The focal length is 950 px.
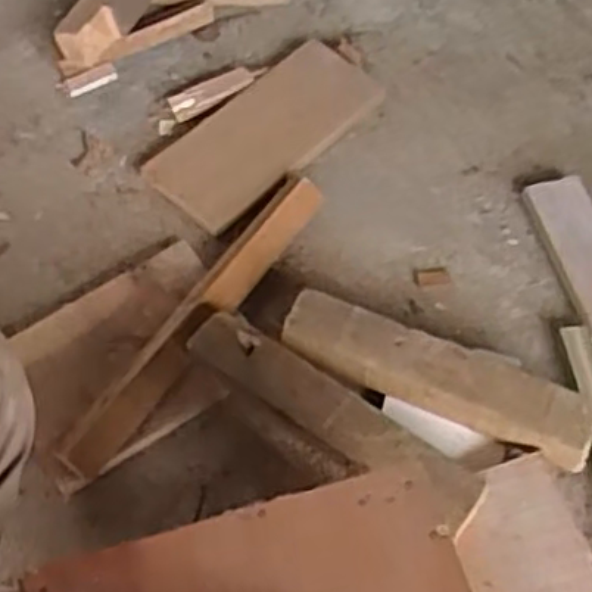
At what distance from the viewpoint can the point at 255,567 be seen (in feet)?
1.66

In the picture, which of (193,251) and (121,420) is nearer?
(121,420)

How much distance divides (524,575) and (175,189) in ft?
1.45

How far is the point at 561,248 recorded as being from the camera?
0.84 m

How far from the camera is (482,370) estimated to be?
2.415ft

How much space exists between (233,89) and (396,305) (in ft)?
0.93

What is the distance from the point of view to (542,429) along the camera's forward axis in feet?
2.33

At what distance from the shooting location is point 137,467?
2.490 ft

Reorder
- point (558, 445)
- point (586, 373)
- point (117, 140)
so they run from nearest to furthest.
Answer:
point (558, 445)
point (586, 373)
point (117, 140)

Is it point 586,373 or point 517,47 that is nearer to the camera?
point 586,373

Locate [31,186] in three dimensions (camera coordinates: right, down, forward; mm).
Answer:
(-255, -106, 900)

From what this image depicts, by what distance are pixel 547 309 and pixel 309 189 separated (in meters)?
0.23

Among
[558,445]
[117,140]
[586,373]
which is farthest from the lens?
[117,140]

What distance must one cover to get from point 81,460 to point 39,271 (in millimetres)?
208

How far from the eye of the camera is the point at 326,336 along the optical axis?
0.75 metres

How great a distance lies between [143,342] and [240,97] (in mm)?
285

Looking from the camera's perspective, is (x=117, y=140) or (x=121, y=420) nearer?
(x=121, y=420)

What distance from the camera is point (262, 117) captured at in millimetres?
920

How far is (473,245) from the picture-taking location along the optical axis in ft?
2.80

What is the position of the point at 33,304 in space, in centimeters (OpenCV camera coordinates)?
(-23.6, 0.7, 84.4)

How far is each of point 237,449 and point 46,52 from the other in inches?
19.30

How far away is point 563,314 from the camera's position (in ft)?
2.70

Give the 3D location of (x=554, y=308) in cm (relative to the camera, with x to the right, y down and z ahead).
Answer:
(21.7, 1.0, 82.4)
